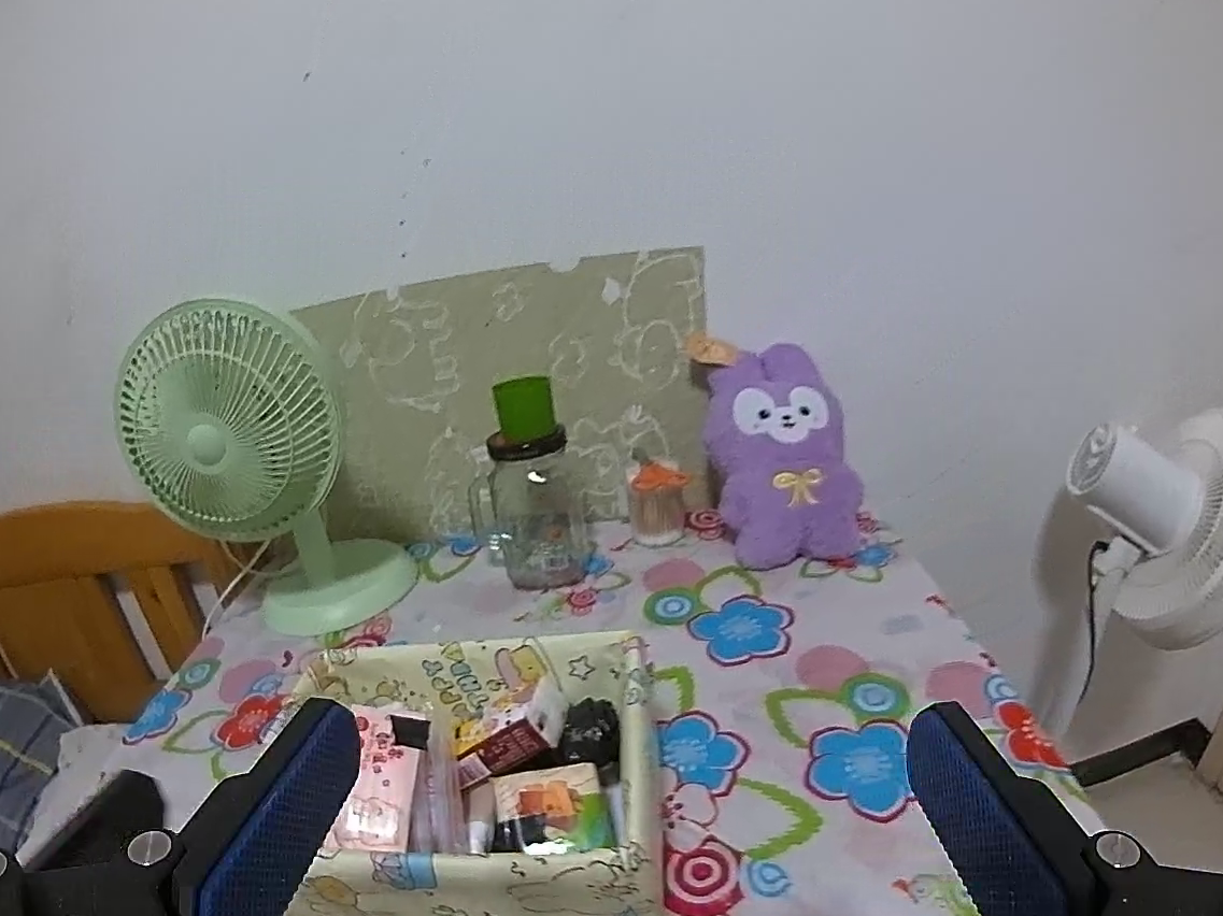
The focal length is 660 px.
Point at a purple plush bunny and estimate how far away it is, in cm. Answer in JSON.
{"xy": [771, 433], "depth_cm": 58.9}
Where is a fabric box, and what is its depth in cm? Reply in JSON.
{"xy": [502, 909], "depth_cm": 23.5}
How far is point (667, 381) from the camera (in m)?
0.675
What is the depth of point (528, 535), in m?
0.575
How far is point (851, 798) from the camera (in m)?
0.340
